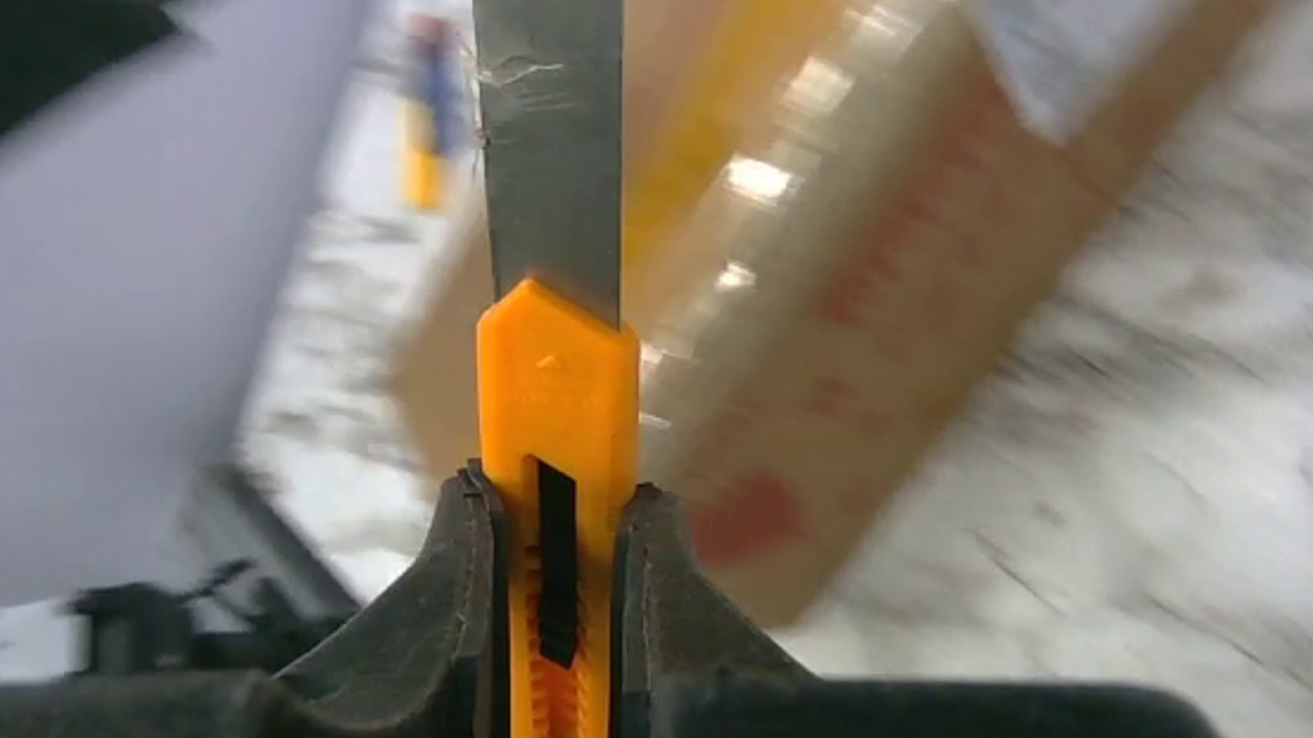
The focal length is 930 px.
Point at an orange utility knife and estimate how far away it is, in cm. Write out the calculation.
Location: (559, 359)
Edge pixels: (477, 357), (636, 353)
Size in pixels = √((636 - 477)² + (357 - 353)²) = 159 px
Actual size ≈ 2.1 cm
Distance from the camera = focal length × actual size / size in pixels = 930 × 2.1 / 159 = 12.3 cm
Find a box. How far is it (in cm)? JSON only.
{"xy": [886, 150], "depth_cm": 22.1}
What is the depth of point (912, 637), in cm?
31.9
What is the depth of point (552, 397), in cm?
12.3
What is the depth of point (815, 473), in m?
0.30
